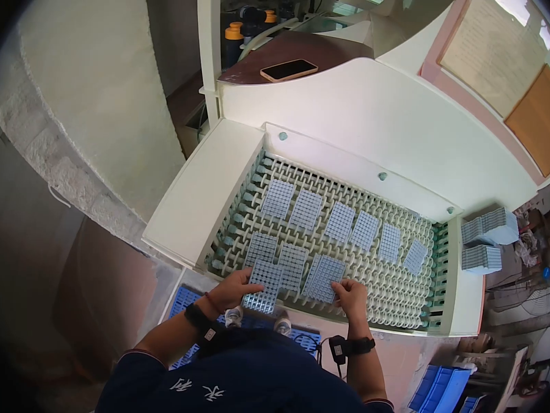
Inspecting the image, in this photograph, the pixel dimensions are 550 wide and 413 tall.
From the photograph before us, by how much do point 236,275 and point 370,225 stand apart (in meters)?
0.406

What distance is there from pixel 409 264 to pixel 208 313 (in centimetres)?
57.9

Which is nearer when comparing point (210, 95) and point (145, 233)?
point (145, 233)

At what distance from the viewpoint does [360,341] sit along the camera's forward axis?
14.03 inches

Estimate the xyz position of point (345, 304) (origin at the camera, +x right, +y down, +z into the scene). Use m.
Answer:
(0.156, 0.223, 0.425)

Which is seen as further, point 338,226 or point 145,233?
point 338,226

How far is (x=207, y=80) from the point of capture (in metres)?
0.528

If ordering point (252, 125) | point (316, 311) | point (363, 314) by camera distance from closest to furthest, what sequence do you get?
point (363, 314) → point (316, 311) → point (252, 125)

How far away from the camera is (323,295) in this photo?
47.6cm

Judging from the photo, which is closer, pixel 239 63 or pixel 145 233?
pixel 145 233

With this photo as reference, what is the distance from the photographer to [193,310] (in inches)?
14.72

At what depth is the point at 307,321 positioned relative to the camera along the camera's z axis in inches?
51.59

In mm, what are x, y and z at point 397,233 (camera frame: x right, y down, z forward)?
(387, 88, 585)

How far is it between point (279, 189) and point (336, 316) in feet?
1.264

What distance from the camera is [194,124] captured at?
1013 mm

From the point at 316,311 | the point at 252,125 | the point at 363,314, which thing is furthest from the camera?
the point at 252,125

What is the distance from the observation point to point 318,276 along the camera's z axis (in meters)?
0.502

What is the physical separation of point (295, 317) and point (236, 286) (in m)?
1.061

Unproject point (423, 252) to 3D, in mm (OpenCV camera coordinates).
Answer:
(491, 159, 564)

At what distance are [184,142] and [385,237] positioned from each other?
42.13 inches

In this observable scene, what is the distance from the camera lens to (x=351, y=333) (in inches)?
15.26

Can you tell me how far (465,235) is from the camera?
482 millimetres

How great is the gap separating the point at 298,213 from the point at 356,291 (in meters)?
0.260
